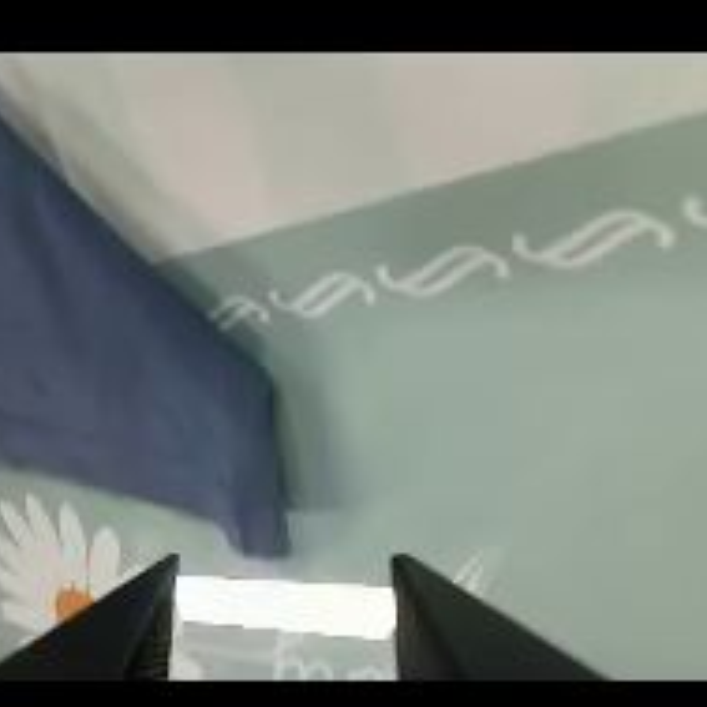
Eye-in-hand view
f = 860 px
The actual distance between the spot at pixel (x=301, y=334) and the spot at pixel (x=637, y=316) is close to 8.9cm.
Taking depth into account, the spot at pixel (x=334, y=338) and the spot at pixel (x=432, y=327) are 2.9cm apart.
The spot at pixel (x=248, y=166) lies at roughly 22.8cm from the camera.
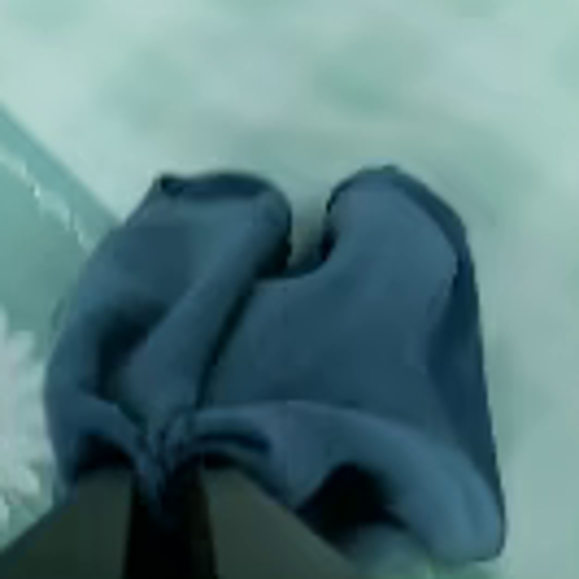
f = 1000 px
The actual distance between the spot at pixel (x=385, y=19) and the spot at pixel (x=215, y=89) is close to 8.9cm.
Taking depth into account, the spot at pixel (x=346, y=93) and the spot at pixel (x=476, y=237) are 9.4cm apart.
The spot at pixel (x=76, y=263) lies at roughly 48.8cm from the camera.
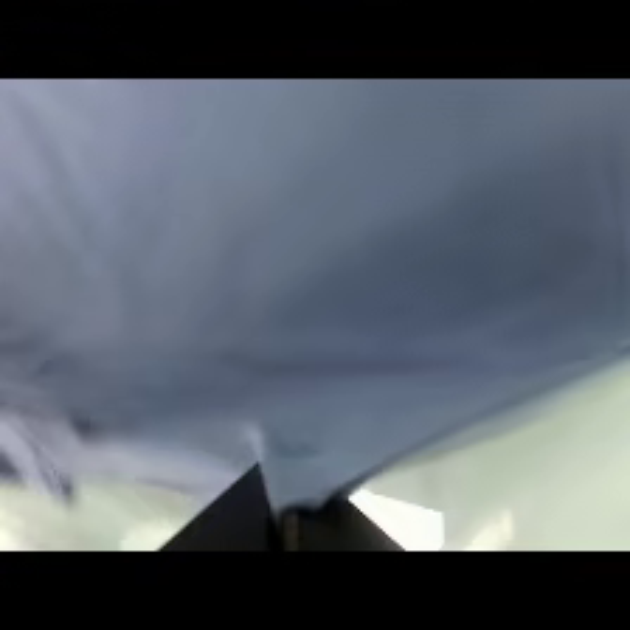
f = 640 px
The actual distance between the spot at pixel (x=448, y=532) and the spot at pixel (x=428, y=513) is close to 1.2cm.
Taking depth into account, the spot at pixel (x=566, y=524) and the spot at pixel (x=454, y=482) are 4.9cm apart.
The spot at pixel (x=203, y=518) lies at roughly 14.7cm from the camera.
